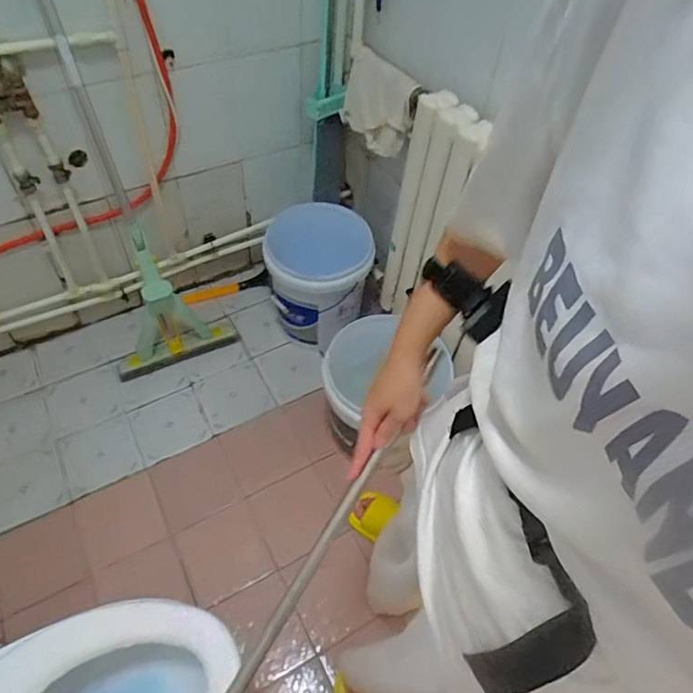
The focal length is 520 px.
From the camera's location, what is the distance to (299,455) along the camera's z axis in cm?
145.4

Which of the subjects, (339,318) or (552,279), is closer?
(552,279)

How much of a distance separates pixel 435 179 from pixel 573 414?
3.210 feet

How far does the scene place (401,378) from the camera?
559 millimetres

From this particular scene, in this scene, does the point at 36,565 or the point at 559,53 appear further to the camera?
the point at 36,565

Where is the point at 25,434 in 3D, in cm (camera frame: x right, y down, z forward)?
(-88.5, 24.1, 141.8)

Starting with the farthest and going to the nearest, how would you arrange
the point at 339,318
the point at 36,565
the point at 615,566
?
the point at 339,318
the point at 36,565
the point at 615,566

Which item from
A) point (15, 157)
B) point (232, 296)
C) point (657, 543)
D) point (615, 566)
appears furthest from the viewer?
point (232, 296)

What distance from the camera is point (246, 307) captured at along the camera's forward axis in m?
1.712

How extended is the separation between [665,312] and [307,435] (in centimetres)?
131.2

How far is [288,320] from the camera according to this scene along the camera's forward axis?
155.0 centimetres

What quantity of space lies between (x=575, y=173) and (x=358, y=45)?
1251 mm

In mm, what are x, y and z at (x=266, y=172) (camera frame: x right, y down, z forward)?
(-246, -529, 1568)

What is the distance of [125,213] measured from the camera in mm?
1370

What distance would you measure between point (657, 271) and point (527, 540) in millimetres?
226

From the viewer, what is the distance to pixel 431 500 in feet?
1.714

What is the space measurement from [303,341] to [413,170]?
0.607 m

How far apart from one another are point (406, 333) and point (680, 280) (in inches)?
13.44

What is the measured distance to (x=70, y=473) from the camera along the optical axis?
1346mm

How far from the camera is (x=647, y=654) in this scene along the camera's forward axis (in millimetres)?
264

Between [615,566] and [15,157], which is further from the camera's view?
[15,157]

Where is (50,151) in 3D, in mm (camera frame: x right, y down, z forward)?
(-669, -440, 1143)

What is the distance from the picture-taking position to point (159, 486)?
4.497ft
